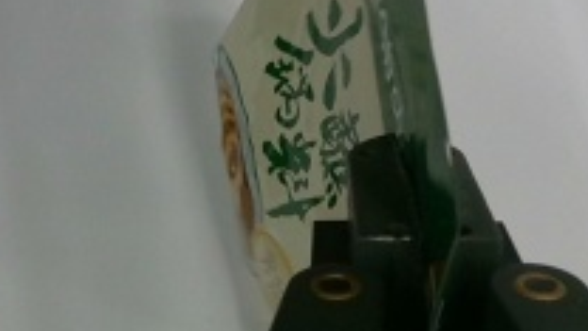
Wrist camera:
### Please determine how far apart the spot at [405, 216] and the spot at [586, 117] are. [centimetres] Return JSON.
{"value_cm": 19.9}

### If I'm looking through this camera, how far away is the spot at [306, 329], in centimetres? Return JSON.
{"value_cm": 6.5}

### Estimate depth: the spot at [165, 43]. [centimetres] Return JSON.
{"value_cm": 24.0}

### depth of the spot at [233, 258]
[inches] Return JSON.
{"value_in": 9.1}

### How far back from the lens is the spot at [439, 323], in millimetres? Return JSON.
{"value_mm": 78}

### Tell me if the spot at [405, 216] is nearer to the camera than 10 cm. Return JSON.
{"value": true}

